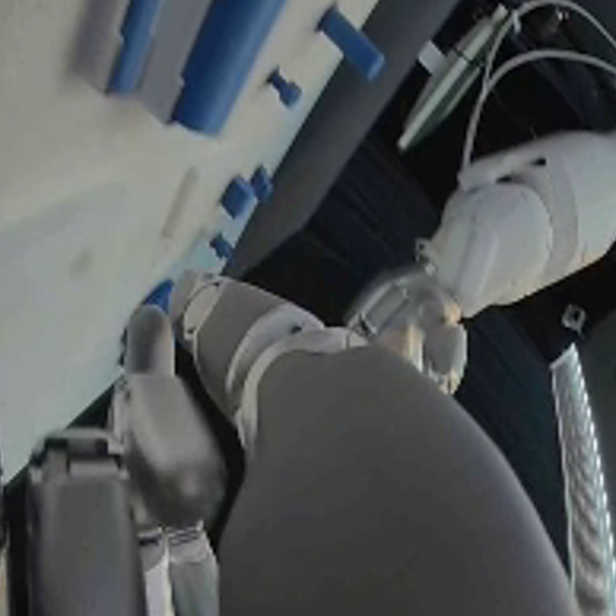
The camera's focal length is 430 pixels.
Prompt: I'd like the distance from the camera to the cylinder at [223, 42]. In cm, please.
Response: 14.8 centimetres

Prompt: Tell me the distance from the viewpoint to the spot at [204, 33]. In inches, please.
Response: 5.7 inches

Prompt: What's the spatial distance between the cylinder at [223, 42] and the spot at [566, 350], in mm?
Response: 3538 millimetres

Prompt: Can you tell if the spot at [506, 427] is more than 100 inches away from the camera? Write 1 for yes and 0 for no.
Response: 0

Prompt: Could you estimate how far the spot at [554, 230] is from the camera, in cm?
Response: 37.3 centimetres

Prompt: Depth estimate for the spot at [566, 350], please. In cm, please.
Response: 302.0 centimetres

